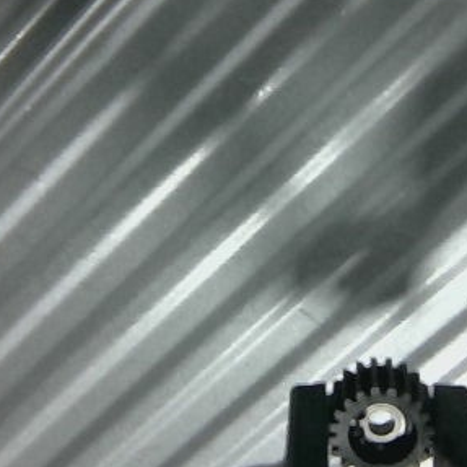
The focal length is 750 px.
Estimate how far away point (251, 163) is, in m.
0.17
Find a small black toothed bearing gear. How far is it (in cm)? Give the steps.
Pixel: (379, 401)
Endpoints: (331, 418), (428, 418)
Size in pixels = 428 − 331 = 97 px
Actual size ≈ 1.9 cm
Depth = focal length × actual size / size in pixels = 750 × 1.9 / 97 = 14.7 cm
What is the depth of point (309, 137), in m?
0.17
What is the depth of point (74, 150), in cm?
16.9
